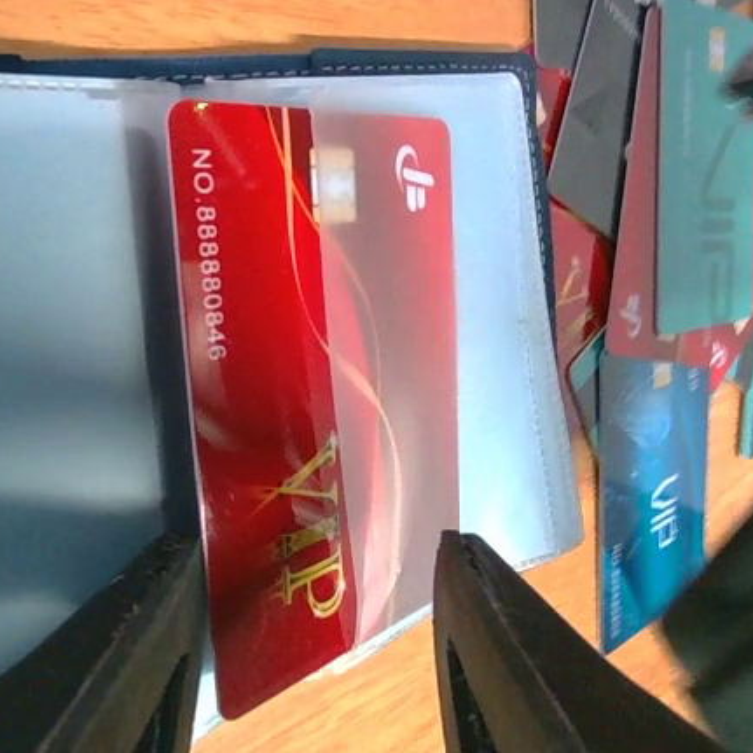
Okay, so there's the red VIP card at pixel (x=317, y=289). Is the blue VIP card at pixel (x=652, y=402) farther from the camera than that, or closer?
farther
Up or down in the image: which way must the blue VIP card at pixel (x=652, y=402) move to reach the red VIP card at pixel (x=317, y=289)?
up
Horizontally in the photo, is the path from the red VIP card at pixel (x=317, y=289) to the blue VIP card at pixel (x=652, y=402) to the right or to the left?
right
